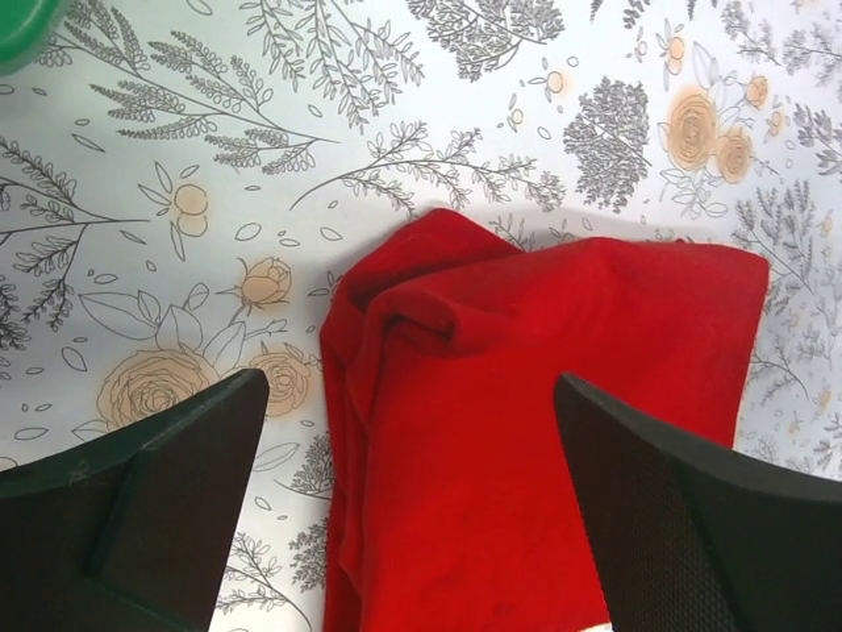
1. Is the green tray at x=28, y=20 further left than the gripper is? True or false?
True.
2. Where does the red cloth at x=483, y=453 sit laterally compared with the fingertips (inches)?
Right by 1.2 in.
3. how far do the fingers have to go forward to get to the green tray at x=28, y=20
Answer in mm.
72 mm.
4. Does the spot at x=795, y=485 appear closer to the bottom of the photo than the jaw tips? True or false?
True.
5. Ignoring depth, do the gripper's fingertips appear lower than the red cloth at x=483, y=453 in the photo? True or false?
False.
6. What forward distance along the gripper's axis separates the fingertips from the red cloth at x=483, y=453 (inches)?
0.4 in.
